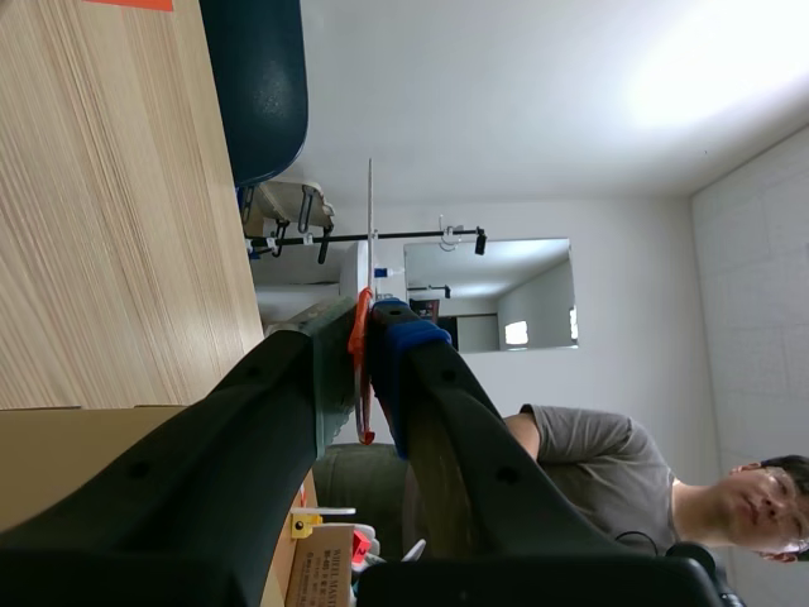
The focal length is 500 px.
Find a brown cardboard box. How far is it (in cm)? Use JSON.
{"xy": [321, 568], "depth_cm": 65.8}
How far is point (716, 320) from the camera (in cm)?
241.6
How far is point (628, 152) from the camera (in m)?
2.036
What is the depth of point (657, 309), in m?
2.530
